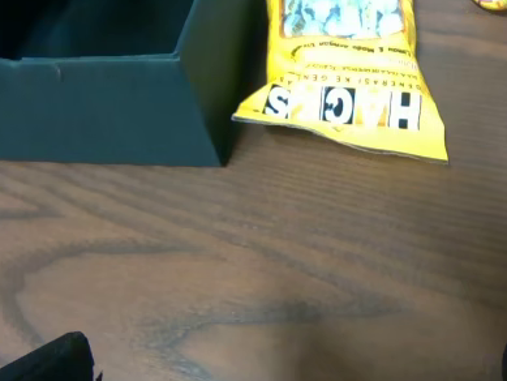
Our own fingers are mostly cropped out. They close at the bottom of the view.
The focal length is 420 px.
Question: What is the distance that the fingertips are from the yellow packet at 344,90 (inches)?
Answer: 6.7 in.

